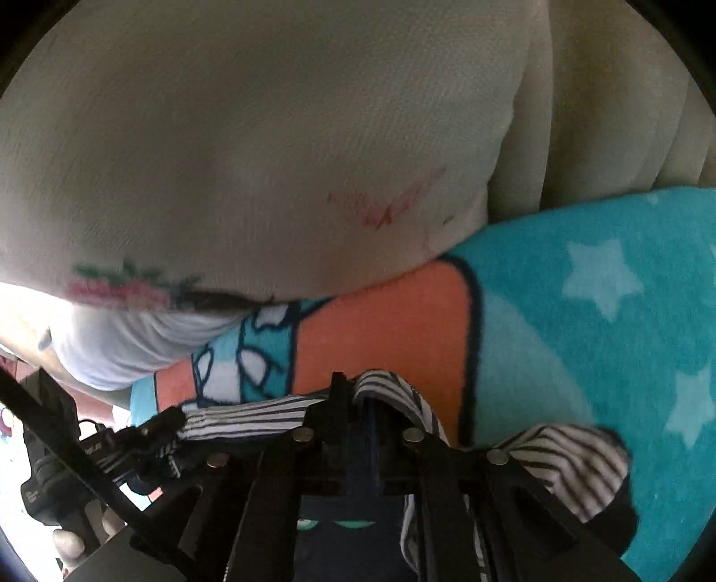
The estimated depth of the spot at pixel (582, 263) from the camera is 11.9 centimetres.
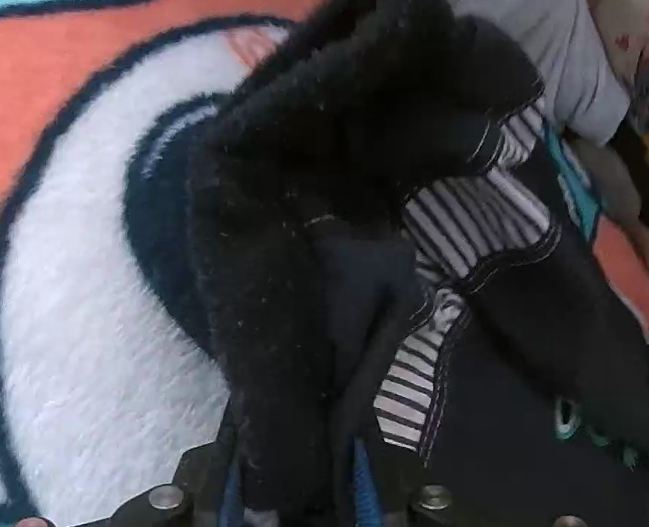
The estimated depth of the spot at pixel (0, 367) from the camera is 9.3 centimetres.
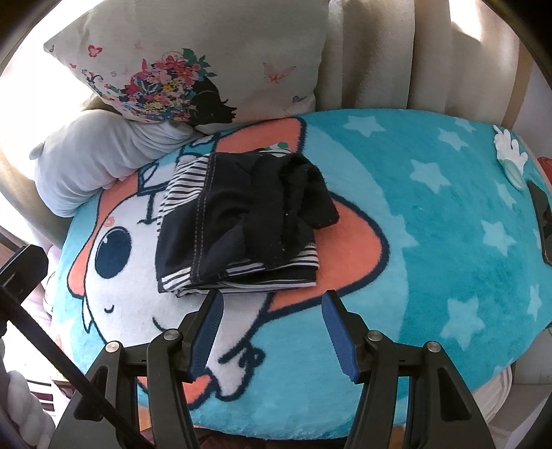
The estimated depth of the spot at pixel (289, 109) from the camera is 27.7 centimetres.
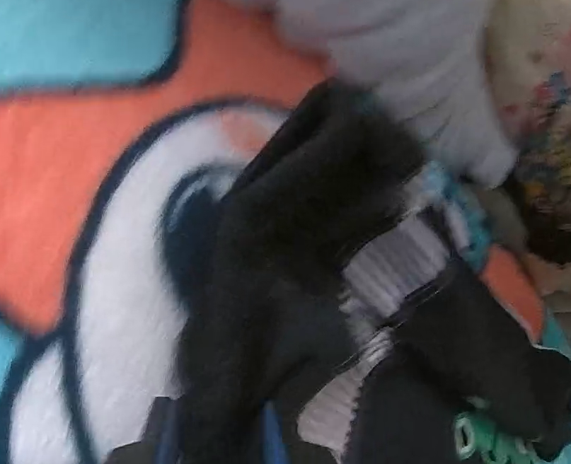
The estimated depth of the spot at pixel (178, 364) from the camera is 16.1 centimetres.
